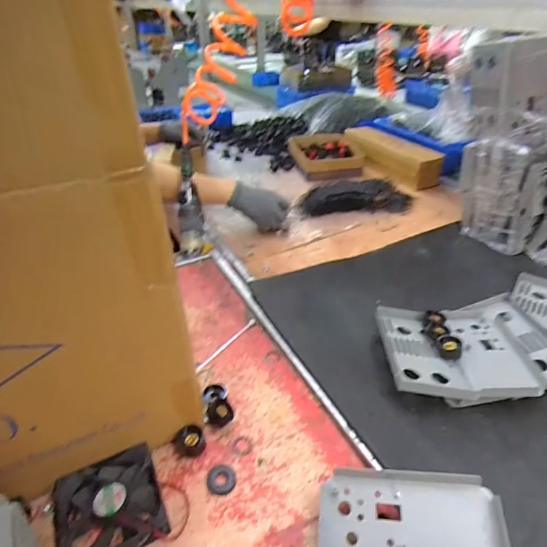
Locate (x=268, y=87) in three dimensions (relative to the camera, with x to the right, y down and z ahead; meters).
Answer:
(-0.030, -1.029, 2.248)

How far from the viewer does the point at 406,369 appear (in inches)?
19.75

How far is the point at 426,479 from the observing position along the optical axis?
39.1 cm

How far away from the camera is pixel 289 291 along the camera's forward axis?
683mm

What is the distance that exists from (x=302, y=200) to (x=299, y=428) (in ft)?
1.926

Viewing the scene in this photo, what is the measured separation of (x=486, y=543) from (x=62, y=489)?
0.404m

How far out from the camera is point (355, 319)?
2.094ft

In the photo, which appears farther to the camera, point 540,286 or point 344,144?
point 344,144

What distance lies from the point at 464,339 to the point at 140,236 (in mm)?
456

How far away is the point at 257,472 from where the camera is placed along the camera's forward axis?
442mm

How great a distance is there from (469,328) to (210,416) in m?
0.381

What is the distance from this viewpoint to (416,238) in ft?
2.696

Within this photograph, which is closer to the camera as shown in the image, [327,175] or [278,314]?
[278,314]

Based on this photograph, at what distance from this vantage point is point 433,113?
120.7cm

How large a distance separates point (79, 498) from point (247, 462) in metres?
0.174

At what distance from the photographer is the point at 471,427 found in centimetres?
46.0

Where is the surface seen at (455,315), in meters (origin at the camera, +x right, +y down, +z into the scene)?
(0.270, 0.062, 0.604)

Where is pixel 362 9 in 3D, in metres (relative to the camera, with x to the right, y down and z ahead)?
(0.274, -0.814, 1.256)

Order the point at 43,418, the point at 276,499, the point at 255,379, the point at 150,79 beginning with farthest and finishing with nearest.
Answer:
the point at 150,79 → the point at 255,379 → the point at 276,499 → the point at 43,418

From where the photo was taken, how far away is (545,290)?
66.9cm

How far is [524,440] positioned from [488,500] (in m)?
0.108

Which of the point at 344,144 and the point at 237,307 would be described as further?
the point at 344,144

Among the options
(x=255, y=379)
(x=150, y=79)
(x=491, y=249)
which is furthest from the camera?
(x=150, y=79)
